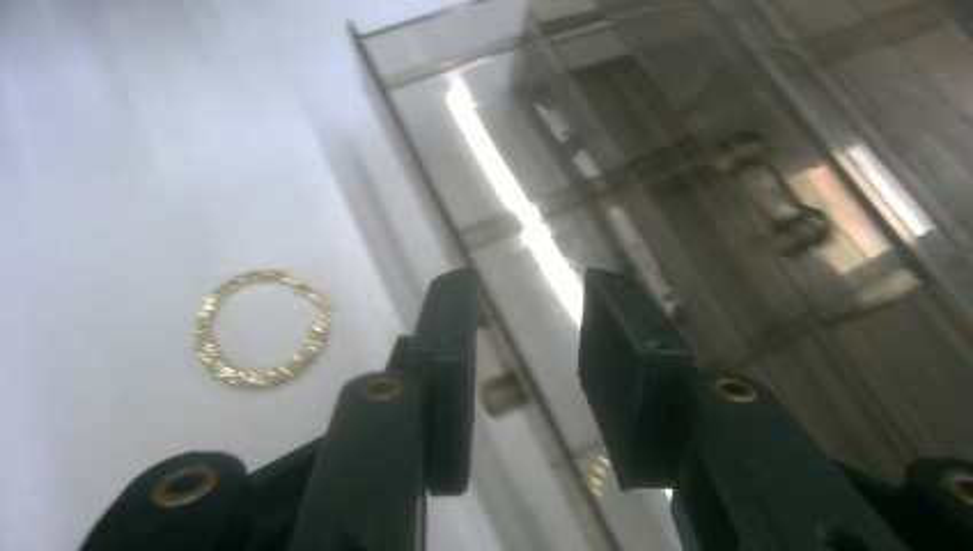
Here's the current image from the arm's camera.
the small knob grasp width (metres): 0.011
